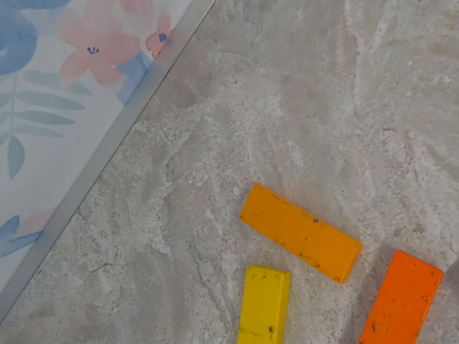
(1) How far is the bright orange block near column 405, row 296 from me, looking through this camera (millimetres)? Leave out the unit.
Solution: 226
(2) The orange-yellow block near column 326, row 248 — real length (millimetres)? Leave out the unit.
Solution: 85
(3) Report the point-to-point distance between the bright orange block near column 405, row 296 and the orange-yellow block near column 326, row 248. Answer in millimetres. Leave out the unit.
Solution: 55
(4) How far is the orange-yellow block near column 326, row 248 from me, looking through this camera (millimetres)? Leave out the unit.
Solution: 250
